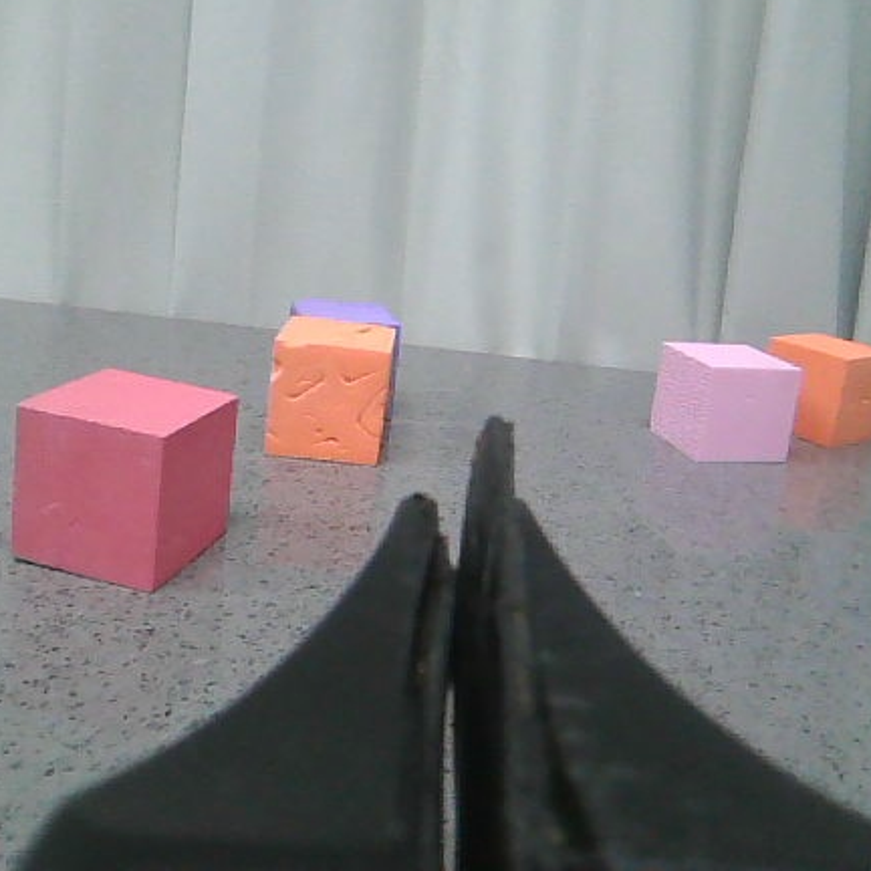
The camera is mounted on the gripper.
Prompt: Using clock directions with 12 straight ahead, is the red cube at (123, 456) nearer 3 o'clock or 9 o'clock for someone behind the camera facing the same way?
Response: 9 o'clock

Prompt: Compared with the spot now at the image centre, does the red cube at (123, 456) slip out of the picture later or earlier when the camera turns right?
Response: earlier

